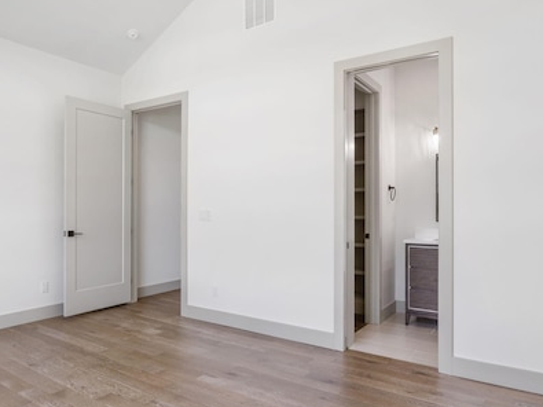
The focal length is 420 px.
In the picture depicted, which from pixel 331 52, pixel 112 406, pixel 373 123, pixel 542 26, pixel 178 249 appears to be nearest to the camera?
pixel 112 406

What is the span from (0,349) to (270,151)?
293 centimetres

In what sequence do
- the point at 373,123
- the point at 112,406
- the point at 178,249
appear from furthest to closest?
1. the point at 178,249
2. the point at 373,123
3. the point at 112,406

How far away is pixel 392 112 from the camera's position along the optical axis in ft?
16.7

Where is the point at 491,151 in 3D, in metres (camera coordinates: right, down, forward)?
(1.46, -0.34, 2.98)

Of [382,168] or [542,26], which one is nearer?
[542,26]

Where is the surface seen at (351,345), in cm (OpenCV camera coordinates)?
(67, 123, 365)

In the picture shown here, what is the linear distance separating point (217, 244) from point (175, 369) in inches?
59.2

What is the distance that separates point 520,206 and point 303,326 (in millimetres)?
1896

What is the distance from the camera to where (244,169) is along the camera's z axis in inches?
161

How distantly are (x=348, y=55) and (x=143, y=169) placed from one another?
318cm

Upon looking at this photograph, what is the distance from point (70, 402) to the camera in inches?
96.2

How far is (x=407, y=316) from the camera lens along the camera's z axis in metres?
4.50

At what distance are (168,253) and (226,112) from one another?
2570mm

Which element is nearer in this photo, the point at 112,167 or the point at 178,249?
the point at 112,167

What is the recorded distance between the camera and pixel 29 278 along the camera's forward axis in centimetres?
416

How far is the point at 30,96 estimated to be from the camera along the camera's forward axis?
13.8 ft

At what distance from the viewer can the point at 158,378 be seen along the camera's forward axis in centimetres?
283

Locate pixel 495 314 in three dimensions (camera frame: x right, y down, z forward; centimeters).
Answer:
(150, 75, 297)

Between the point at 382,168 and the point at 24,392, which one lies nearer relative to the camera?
the point at 24,392

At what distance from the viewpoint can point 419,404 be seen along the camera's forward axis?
2602 millimetres

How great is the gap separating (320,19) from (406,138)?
201 centimetres

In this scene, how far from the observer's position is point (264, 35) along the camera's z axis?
3990 mm
